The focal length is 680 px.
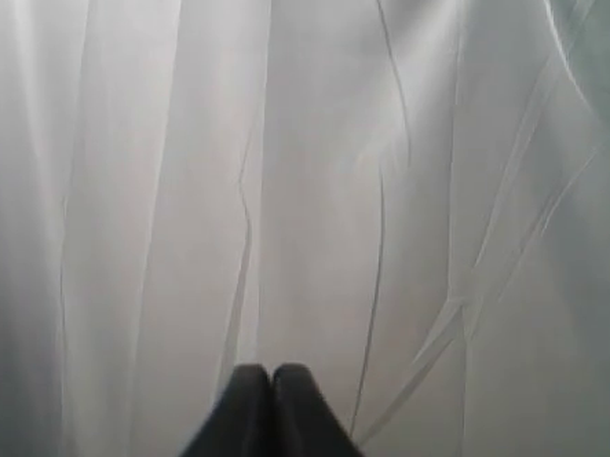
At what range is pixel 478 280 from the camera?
88.0 centimetres

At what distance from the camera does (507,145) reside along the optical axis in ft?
2.953

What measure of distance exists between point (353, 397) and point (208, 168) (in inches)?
13.22

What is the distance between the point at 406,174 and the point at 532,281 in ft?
0.693

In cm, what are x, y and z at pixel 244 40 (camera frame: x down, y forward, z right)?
(-24.0, 86.5, -7.8)

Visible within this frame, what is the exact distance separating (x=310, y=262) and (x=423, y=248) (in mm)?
146

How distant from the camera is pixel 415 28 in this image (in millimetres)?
903

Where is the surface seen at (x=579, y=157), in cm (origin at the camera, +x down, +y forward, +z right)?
(-9.2, 91.2, 35.5)

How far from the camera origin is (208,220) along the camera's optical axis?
84.2 cm

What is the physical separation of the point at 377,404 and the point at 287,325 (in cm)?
14.7

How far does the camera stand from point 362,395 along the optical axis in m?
0.841

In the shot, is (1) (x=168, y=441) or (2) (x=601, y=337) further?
(2) (x=601, y=337)

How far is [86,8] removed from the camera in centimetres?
84.5

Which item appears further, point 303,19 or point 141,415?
point 303,19

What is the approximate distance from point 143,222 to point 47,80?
21.4cm

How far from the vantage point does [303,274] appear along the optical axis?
84.8 cm

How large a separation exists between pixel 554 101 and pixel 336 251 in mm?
349

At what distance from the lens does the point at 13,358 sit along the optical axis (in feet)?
2.746

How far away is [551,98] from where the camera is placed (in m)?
0.912

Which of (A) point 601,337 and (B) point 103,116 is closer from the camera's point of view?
(B) point 103,116

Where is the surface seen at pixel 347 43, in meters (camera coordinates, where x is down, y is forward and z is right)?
(-0.240, 0.887, 0.055)
